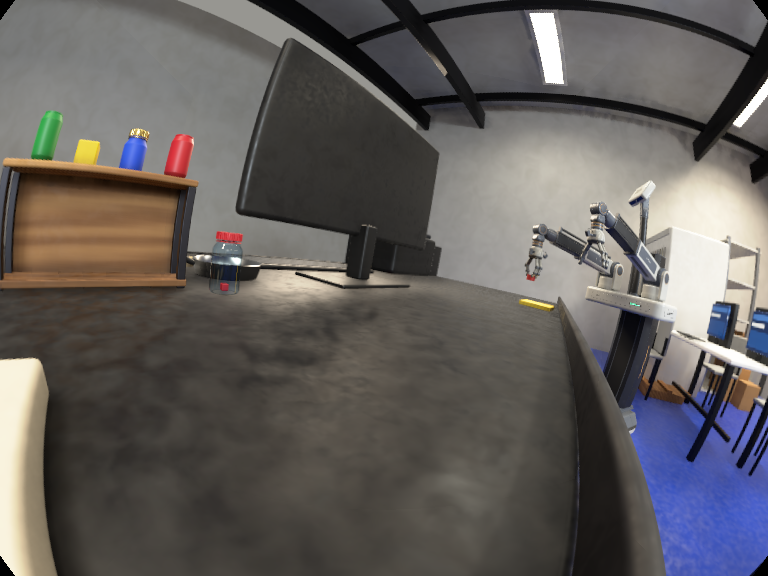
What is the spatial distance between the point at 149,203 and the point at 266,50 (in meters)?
5.454

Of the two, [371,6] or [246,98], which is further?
[246,98]

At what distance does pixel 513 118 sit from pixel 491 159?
1.062 m

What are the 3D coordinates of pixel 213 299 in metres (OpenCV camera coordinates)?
(-0.333, 0.022, 0.482)

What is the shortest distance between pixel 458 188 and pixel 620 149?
3439mm

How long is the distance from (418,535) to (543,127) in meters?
6.086

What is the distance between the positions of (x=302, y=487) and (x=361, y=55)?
5.186 metres

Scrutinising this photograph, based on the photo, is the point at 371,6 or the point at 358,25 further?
the point at 358,25

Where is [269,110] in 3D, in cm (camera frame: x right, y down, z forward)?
(-32.1, -49.8, 63.8)

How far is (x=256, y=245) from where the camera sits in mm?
4723

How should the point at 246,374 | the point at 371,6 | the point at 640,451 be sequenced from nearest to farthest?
the point at 246,374
the point at 640,451
the point at 371,6

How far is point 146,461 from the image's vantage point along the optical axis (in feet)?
0.339

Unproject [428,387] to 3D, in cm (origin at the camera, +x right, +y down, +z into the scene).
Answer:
(5.0, 11.2, 30.1)

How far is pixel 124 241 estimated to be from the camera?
1.408 feet

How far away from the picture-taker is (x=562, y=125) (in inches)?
158.22

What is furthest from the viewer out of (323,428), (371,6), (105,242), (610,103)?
(610,103)

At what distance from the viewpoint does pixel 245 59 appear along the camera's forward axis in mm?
3346

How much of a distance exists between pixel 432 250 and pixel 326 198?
4.761 ft

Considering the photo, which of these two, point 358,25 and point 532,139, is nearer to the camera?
point 358,25

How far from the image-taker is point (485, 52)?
3.181 m

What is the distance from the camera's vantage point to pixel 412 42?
10.919ft

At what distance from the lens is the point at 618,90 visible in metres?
2.687

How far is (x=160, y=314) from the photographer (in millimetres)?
335
